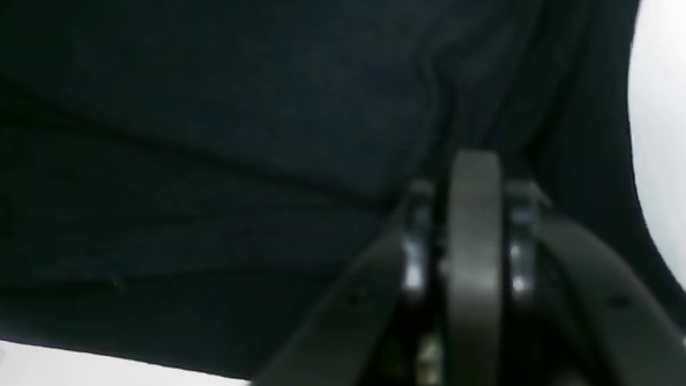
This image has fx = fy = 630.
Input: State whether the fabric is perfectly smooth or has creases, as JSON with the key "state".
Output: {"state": "creased"}
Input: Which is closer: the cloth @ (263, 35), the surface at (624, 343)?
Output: the surface at (624, 343)
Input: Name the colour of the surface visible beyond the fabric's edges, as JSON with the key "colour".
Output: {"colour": "white"}
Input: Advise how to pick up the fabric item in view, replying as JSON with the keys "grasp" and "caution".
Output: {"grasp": "pinch a raised fold or an edge between the fingers", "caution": "lift slowly so it doesn't slip or snag"}
